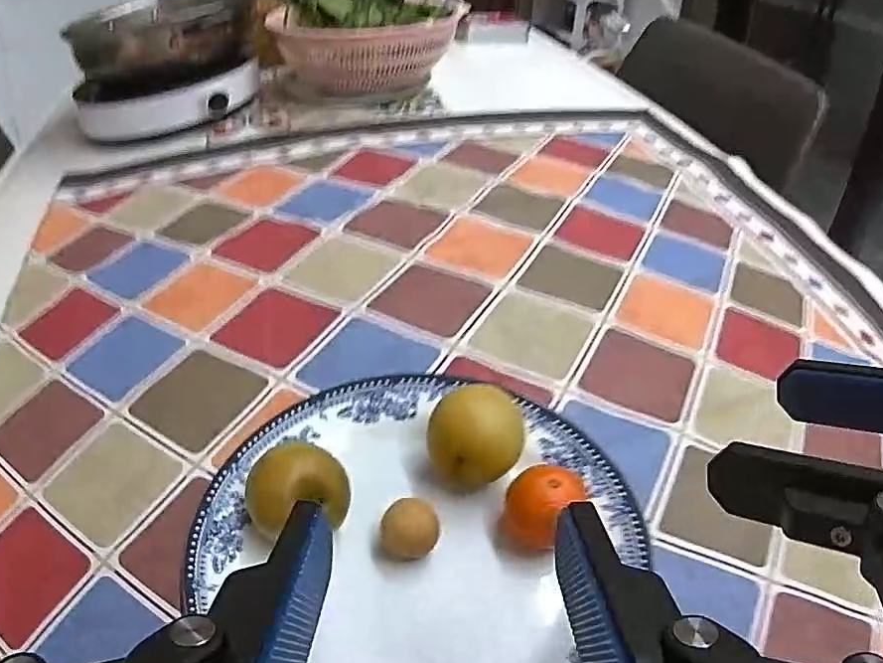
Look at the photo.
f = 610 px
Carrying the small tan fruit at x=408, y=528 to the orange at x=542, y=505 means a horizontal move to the right in the frame.
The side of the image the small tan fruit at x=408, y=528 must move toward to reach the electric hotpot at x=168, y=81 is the left.
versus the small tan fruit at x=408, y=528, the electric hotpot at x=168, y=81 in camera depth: farther
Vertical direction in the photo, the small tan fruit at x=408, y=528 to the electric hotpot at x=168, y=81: up.
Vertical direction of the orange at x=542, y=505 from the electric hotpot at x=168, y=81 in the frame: down
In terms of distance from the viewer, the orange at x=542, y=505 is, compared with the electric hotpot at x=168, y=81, closer.
